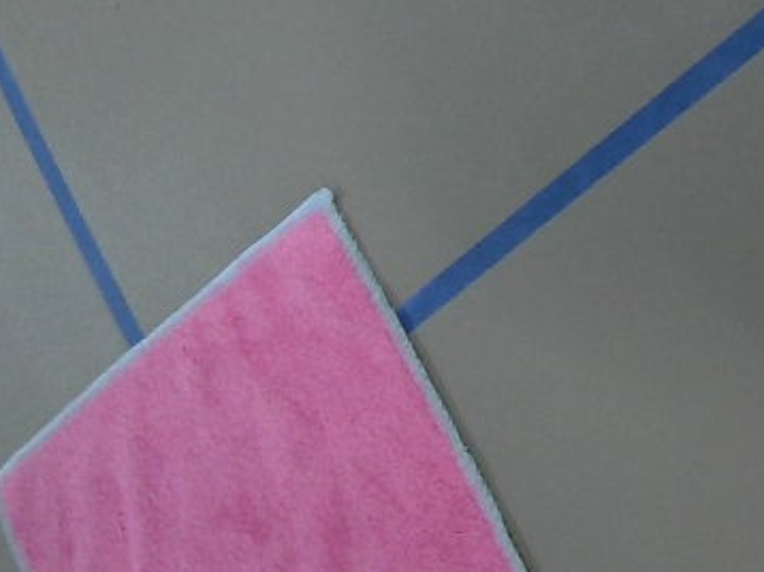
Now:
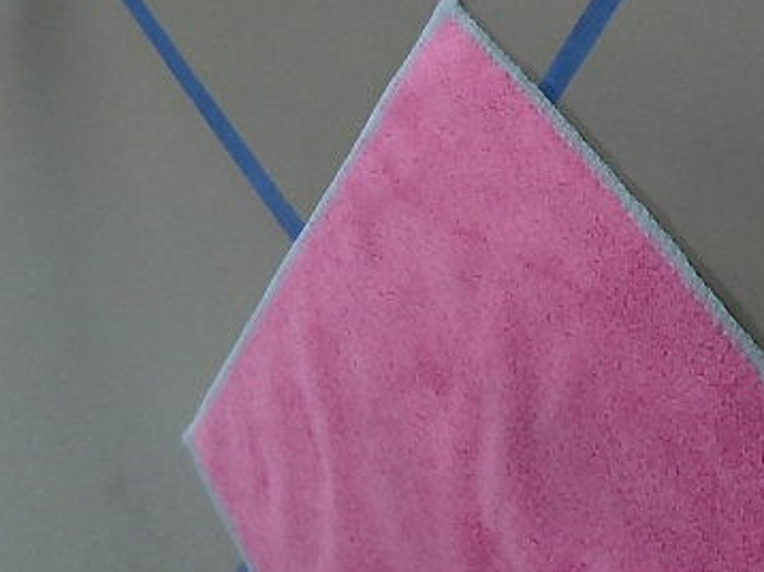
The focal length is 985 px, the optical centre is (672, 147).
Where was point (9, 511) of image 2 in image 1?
out of view
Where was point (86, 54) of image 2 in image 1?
out of view
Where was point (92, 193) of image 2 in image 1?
out of view
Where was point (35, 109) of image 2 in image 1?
out of view
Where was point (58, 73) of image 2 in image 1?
out of view
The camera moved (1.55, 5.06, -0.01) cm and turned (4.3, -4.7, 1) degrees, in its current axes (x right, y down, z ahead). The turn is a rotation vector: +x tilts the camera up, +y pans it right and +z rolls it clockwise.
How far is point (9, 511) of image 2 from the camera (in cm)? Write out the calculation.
Match in image 1: out of view, so can't triangulate
Depth ≈ 51.9 cm
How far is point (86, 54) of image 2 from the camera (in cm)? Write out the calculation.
Match in image 1: out of view, so can't triangulate
Depth ≈ 49.7 cm
